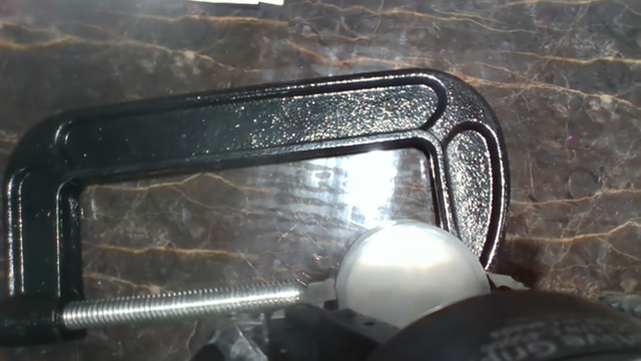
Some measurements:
Question: how far away is the spot at column 505, row 98 from the camera in this shot
(Unit: inches) Format: JSON
Answer: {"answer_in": 10.9}

Question: Please report the distance between the lens and the spot at column 280, row 270. (Unit: inches) Format: JSON
Answer: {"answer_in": 10.8}

Question: What is the distance between the camera and the spot at column 80, row 117? (Unit: inches) Format: JSON
Answer: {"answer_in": 10.8}

Question: What depth would a depth sensor at the camera report for the spot at column 351, row 105? (Unit: inches) Format: JSON
Answer: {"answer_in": 10.7}

